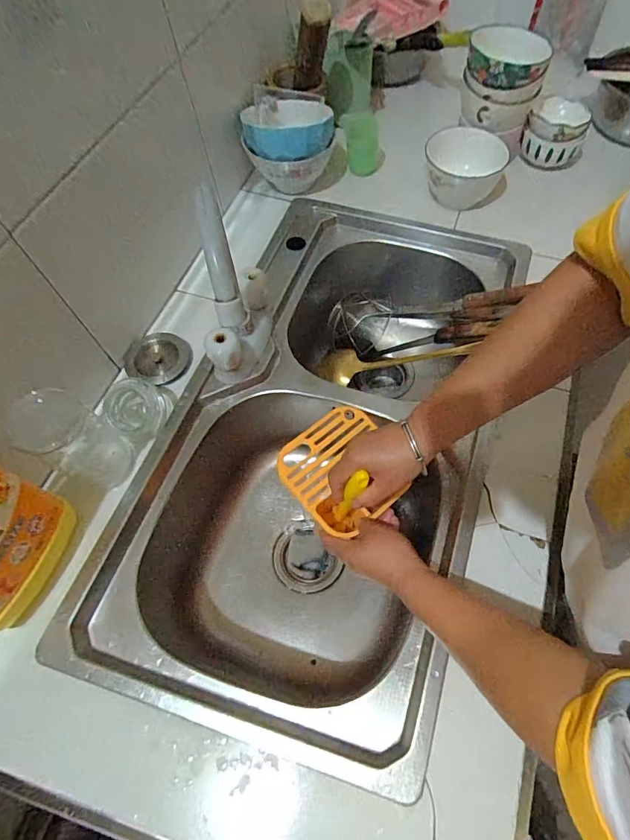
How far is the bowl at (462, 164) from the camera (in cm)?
70.1
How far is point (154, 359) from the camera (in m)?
0.580
